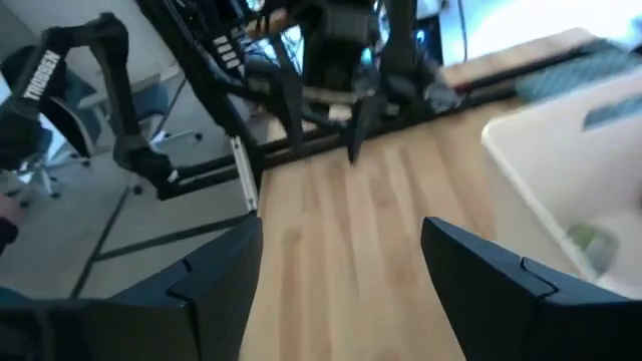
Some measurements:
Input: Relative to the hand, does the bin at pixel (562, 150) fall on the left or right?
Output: right
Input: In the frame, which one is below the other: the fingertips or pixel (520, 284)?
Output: pixel (520, 284)
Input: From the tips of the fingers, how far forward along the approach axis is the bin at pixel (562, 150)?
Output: 0.232 metres
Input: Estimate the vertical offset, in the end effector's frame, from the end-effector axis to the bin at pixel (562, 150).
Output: 0.034 metres down
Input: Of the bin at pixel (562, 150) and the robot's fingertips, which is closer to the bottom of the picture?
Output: the robot's fingertips
